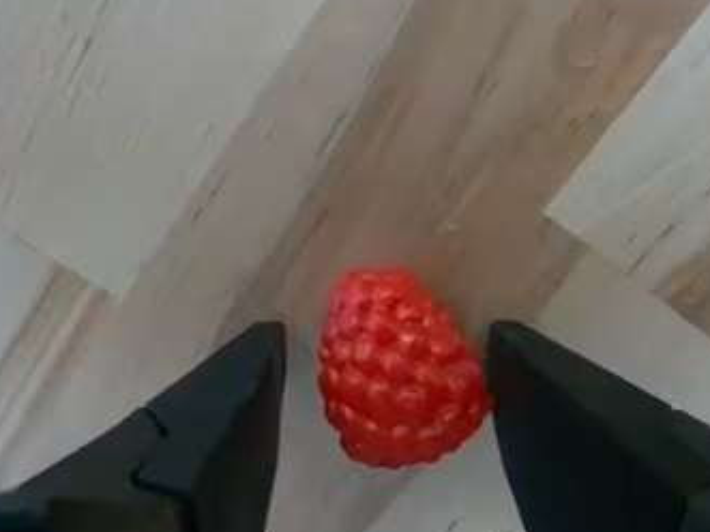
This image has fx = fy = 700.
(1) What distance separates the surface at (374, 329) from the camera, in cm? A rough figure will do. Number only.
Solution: 10
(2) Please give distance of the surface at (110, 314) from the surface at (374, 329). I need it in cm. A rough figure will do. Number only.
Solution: 4
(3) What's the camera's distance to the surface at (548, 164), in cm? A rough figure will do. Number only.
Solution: 10
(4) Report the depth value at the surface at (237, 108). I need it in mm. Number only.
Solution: 95
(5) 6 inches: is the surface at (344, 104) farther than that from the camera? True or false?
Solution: False.
